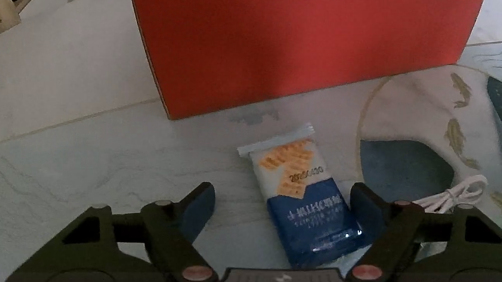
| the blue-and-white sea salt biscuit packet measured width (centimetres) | 3.9 |
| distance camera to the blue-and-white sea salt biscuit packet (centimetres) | 13.5 |
